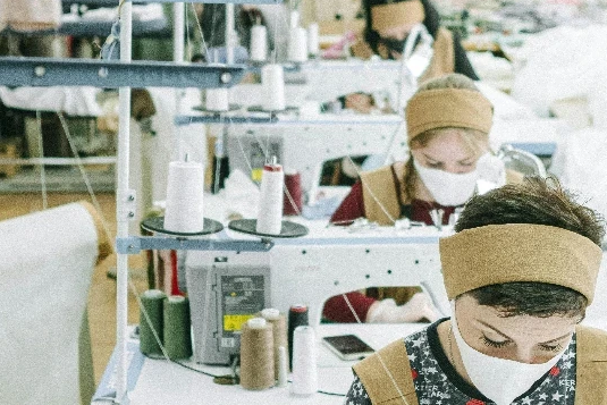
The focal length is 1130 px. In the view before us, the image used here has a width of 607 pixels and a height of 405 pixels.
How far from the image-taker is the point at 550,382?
61.3 inches

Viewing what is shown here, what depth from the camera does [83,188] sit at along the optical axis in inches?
265

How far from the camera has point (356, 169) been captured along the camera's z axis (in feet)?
14.4

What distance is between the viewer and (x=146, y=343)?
94.3 inches

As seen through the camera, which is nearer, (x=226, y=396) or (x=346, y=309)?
(x=226, y=396)

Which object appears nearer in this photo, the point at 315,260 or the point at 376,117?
the point at 315,260

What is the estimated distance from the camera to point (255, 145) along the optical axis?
152 inches

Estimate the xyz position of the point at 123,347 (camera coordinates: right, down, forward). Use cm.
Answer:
(-33, 27, 209)

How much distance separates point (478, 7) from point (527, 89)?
117 inches

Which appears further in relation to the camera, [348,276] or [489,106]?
[489,106]

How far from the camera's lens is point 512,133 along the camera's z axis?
454 centimetres

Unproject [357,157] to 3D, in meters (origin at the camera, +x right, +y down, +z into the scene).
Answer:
(0.22, -0.18, 4.61)

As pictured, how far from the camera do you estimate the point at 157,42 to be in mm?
6748

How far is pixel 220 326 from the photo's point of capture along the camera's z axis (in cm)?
232

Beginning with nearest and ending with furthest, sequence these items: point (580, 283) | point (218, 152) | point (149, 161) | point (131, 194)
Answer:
point (580, 283), point (131, 194), point (218, 152), point (149, 161)

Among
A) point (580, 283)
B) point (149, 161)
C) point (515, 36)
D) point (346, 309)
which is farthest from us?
point (515, 36)

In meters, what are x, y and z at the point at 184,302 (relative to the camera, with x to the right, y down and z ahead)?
(-0.25, 0.21, 2.36)

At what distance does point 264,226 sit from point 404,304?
0.58 m

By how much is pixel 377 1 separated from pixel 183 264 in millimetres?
2097

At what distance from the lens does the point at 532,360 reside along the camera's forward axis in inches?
58.8

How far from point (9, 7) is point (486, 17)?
4520 mm

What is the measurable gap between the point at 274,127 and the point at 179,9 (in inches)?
37.6

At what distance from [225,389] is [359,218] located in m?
0.60
